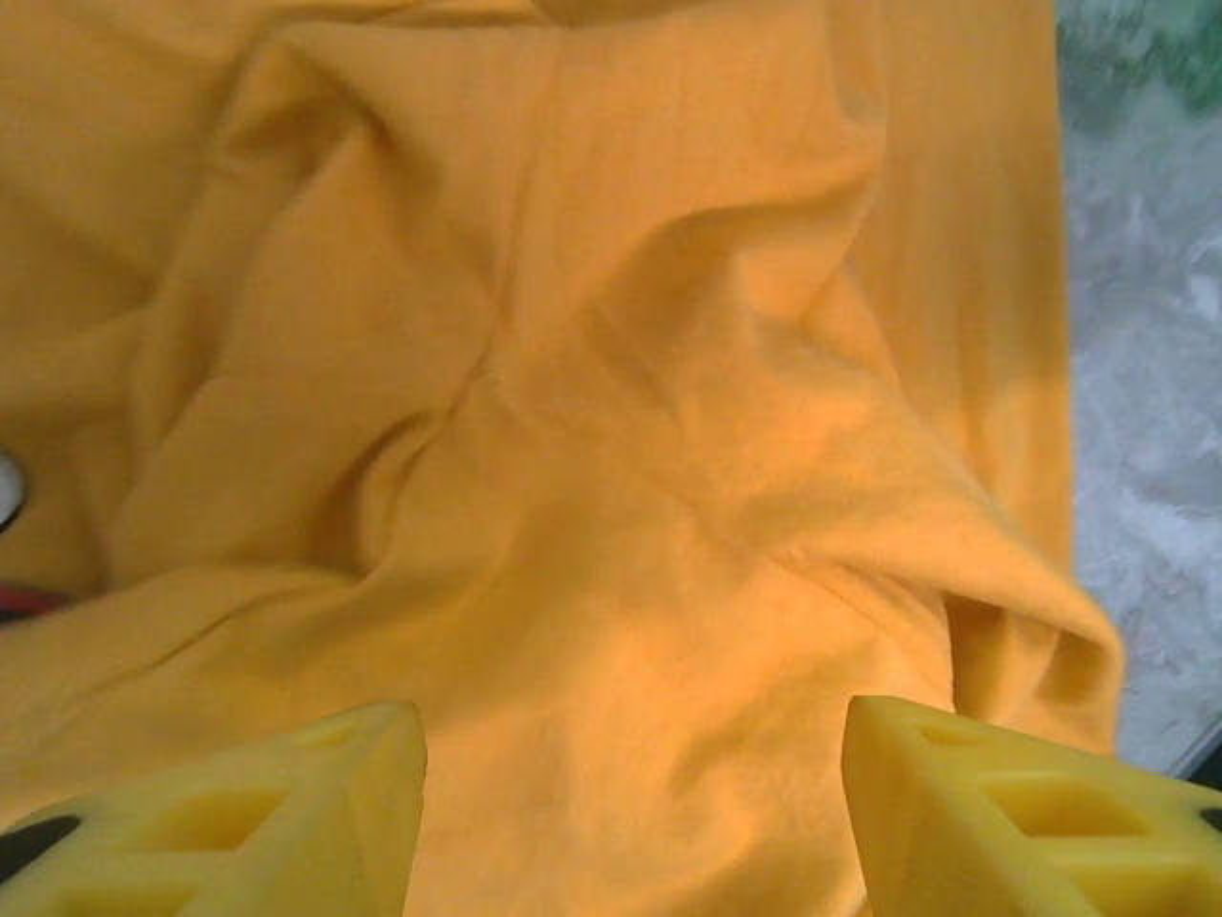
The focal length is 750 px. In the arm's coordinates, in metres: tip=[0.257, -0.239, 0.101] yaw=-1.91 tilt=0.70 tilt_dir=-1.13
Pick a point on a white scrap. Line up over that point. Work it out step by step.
White scrap: pixel (10, 488)
Spot straight below the gripper: (480, 654)
Error right in the picture ≈ -0.075 m
Error up in the picture ≈ 0.032 m
Picture right, in the arm's axes = (cos(yaw), sin(yaw)) = (cos(-1.91), sin(-1.91)) = (-0.333, -0.943)
Picture up, in the arm's axes = (-sin(yaw), cos(yaw)) = (0.943, -0.333)
Move = error right · picture right + error up · picture up = -0.075 · (-0.333, -0.943) + 0.032 · (0.943, -0.333) = (0.055, 0.060) m
Target = tip + move = (0.257, -0.239) + (0.055, 0.060) = (0.312, -0.179) m
Length of the move = √(0.055² + 0.060²) = 0.081 m
Lined up to begin with (within 0.02 m)? 0.081 ≥ 0.02, so no
